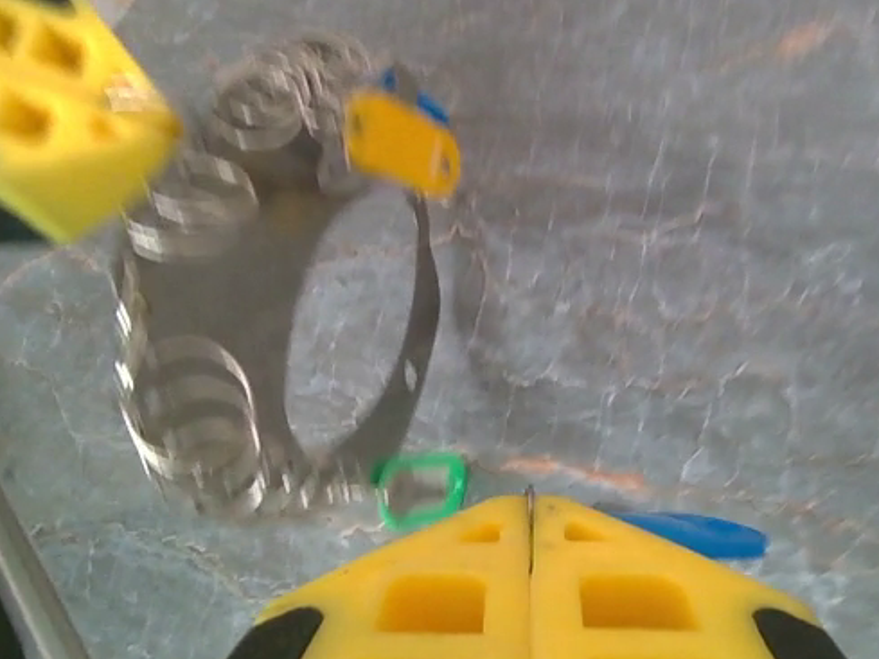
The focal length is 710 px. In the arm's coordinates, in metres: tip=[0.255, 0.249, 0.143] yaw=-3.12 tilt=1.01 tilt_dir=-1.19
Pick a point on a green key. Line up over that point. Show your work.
Green key: at (423, 491)
Where the gripper would land: (765, 575)
Gap right in the image ≈ -0.116 m
Gap up in the image ≈ 0.031 m
Image right, in the arm's axes = (cos(yaw), sin(yaw)) = (cos(-3.12), sin(-3.12)) = (-1.000, -0.022)
Image up, in the arm's axes = (-sin(yaw), cos(yaw)) = (0.022, -1.000)
Move = gap right * image right + gap up * image up = -0.116 * (-1.000, -0.022) + 0.031 * (0.022, -1.000) = (0.117, -0.028) m
Goal = tip + move = (0.255, 0.249) + (0.117, -0.028) = (0.372, 0.221) m
Distance to move = sqrt(0.117^2 + (-0.028)^2) = 0.120 m
Lined up already (within 0.02 m)? 0.120 >= 0.02, so no
